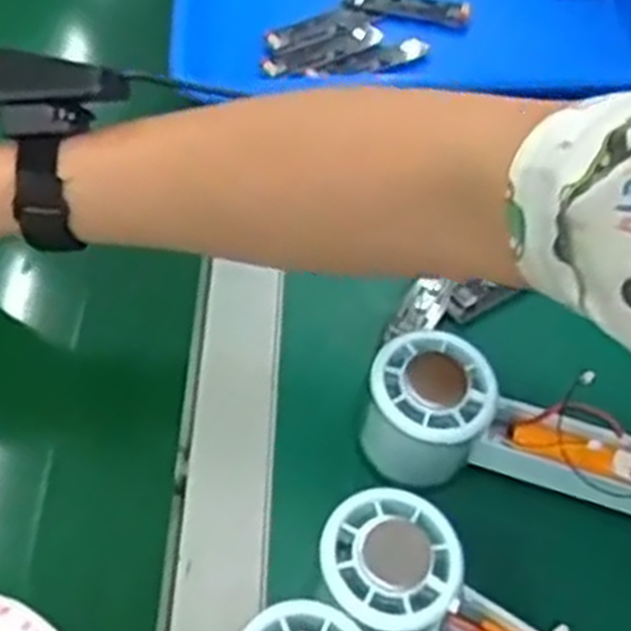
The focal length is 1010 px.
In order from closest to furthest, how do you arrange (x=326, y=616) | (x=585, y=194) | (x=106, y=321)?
1. (x=585, y=194)
2. (x=326, y=616)
3. (x=106, y=321)

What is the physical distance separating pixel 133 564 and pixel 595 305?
0.43m

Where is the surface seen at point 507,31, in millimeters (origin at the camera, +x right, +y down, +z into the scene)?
(136, -200, 699)

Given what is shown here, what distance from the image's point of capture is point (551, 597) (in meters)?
0.50

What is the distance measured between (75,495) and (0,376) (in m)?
0.10

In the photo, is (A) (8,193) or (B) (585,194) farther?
(A) (8,193)

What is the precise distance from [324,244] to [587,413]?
0.15 m

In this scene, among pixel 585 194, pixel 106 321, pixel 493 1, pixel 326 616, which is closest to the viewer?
pixel 585 194

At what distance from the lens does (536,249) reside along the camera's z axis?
38.2 centimetres

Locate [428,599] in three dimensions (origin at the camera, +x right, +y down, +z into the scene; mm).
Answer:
(45, 112, 423)

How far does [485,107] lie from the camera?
412mm

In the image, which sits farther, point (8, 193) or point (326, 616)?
point (8, 193)

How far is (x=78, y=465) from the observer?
67.1 centimetres

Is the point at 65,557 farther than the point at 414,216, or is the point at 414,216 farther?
the point at 65,557

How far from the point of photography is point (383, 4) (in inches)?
27.74

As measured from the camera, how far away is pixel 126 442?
66.6 cm

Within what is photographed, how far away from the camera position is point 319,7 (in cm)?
87.6

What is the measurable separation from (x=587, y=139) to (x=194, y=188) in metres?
0.17

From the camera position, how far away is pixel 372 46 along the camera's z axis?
68.0 centimetres

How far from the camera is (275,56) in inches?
26.35

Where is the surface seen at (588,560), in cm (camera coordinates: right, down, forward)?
(12.8, 11.4, 50.1)

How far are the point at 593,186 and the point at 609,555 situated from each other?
8.80 inches

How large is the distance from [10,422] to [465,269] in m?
0.34
